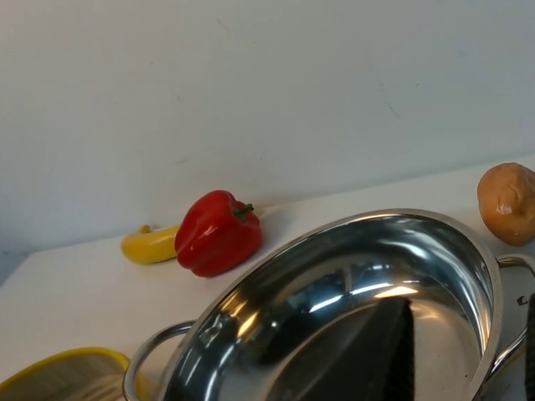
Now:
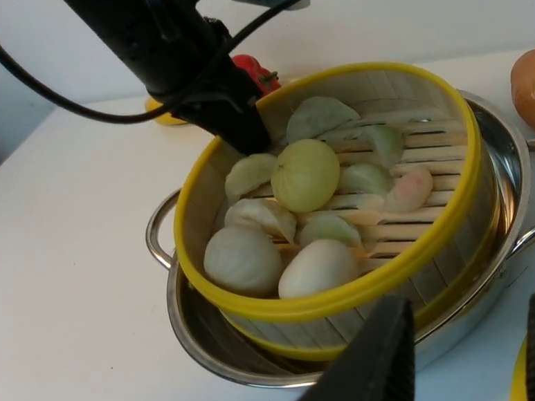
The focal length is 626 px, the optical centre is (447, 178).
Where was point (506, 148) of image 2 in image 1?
[477, 267]
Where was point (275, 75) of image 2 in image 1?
[250, 207]
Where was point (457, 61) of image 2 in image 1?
[426, 179]
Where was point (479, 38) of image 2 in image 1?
[445, 156]
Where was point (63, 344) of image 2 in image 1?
out of view
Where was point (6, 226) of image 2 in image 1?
out of view
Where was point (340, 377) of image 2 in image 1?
on the gripper
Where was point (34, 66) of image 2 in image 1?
[9, 214]
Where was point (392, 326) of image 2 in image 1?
on the gripper
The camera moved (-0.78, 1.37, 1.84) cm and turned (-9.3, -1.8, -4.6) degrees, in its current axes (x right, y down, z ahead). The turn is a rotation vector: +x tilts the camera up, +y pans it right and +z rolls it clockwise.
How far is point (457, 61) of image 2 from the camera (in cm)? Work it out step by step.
Match in image 1: (426, 179)
Lens distortion: small
Without the rotation = (426, 179) rotated by (9.3, 1.8, 4.6) degrees = (450, 76)
Parallax in y = 76 - 61 = 15 px
Pixels from centre = 76 - 178 = -102 px
Depth = (focal length × move down - pixels from centre × move ahead) / parallax = (626 × 1.37 - (-102) × 1.84) / 15 = (857.62 - (-187.68)) / 15 = 1045.3 / 15 = 69.7 cm
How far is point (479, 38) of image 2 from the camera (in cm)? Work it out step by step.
Match in image 1: (445, 156)
Lens distortion: small
Without the rotation = (445, 156) rotated by (9.3, 1.8, 4.6) degrees = (471, 54)
Parallax in y = 54 - 38 = 16 px
Pixels from centre = 54 - 178 = -124 px
Depth = (focal length × move down - pixels from centre × move ahead) / parallax = (626 × 1.37 - (-124) × 1.84) / 16 = (857.62 - (-228.16)) / 16 = 1085.78 / 16 = 67.9 cm
